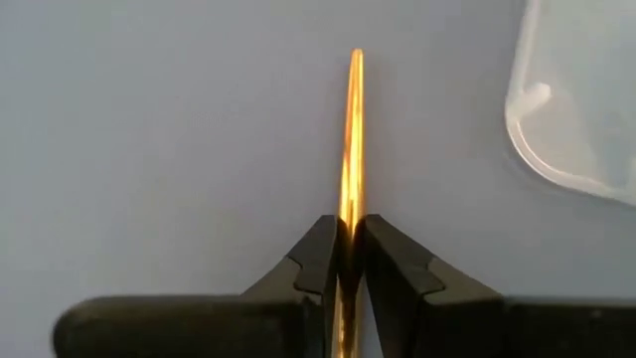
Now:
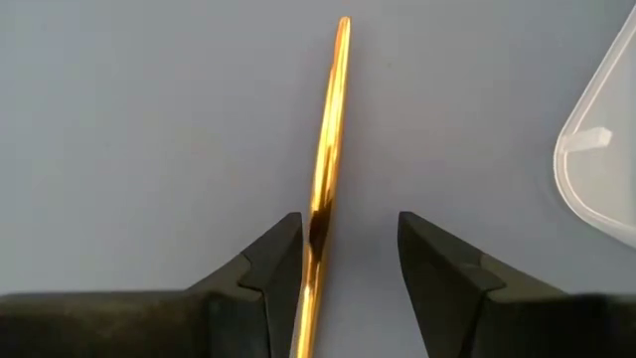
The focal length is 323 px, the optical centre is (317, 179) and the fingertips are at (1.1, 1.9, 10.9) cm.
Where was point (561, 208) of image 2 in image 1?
[529, 175]
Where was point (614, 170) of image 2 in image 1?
[567, 121]
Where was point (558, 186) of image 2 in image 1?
[520, 153]
